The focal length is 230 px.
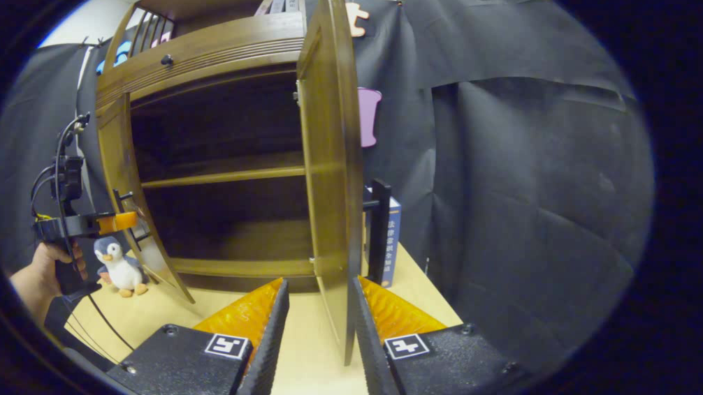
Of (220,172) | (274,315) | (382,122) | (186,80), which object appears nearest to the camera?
(274,315)

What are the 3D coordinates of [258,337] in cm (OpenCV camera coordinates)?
(-3.7, 6.9, 7.2)

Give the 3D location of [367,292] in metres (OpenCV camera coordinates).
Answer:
(0.011, 0.065, 0.125)

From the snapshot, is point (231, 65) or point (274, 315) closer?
point (274, 315)

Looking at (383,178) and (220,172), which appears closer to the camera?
(220,172)

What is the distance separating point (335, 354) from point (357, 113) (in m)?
0.507

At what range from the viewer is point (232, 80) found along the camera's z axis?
0.328 m

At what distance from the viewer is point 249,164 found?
0.506 meters

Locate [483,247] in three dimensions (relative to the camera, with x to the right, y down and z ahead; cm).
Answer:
(50.5, 21.0, 72.1)

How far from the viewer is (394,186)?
1.216 meters

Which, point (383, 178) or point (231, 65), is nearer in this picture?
point (231, 65)

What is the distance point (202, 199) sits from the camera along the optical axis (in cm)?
74.7

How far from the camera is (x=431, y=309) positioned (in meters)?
0.490

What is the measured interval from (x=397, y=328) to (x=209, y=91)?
1.896 feet

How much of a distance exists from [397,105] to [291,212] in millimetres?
799

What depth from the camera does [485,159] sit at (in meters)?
0.682

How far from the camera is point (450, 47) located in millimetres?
660

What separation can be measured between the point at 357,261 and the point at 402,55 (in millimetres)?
1252

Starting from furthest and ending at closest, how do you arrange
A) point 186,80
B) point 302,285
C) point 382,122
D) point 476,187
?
point 382,122 → point 476,187 → point 302,285 → point 186,80

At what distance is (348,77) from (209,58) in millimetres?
387

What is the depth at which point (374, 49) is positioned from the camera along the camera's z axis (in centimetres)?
92.5

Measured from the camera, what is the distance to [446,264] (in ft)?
3.582

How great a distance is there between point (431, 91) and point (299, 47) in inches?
38.11
